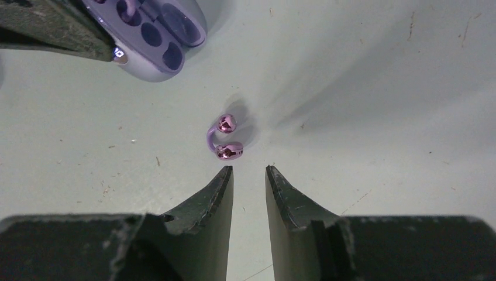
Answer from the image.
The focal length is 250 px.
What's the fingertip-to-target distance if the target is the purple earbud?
27mm
